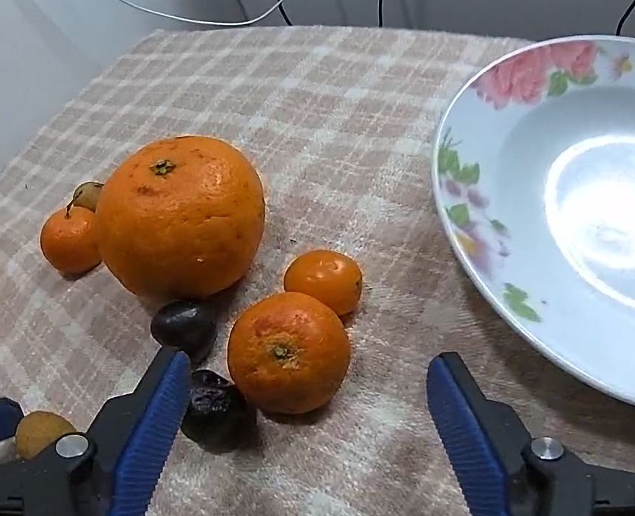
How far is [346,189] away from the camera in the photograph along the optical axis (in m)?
0.207

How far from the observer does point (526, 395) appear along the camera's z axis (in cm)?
13.1

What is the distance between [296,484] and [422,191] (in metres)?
0.129

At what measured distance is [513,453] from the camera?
0.073 m

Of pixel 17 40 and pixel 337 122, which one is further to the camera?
pixel 17 40

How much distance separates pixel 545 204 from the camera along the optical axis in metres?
0.161

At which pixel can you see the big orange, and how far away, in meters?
(181,216), 0.155 meters

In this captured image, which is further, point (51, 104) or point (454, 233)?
point (51, 104)

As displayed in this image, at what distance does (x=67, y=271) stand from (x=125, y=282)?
79 millimetres

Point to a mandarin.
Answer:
[288,351]

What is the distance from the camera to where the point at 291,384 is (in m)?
0.130

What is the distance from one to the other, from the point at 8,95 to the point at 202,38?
0.200 m

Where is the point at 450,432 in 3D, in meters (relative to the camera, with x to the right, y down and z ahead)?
(0.030, 0.040, 0.095)

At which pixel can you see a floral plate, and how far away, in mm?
(521, 292), 123 mm

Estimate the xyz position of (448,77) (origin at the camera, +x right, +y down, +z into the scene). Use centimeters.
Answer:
(7.6, -10.3, 23.8)

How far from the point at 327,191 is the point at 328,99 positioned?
3.00 inches

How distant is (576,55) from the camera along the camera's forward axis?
17.6 centimetres

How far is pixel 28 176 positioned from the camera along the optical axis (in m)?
0.320

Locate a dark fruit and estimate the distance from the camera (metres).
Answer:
(217, 411), 0.138 metres

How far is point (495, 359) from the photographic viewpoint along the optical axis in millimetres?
142

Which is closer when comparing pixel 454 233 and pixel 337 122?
pixel 454 233
